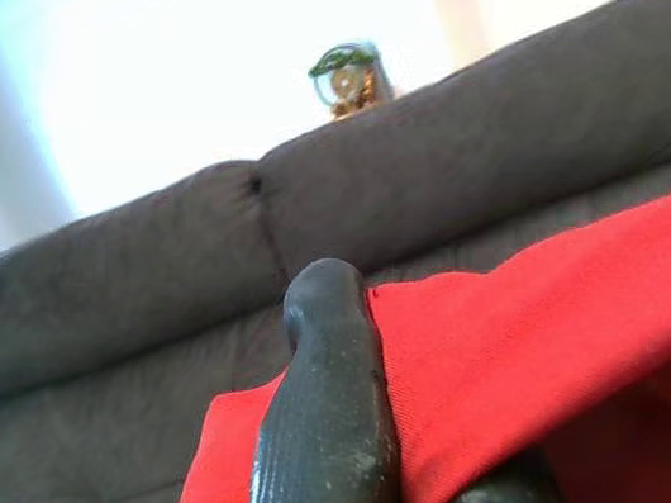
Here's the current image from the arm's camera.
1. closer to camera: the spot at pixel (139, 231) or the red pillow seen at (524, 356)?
The red pillow seen at (524, 356)
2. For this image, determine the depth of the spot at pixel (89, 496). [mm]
765 mm
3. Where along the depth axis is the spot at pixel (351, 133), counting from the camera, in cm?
71.0 cm
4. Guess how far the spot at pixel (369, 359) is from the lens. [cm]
6.1 cm
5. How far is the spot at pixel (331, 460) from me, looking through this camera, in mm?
50 mm
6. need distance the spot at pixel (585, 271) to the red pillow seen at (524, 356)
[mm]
13 mm
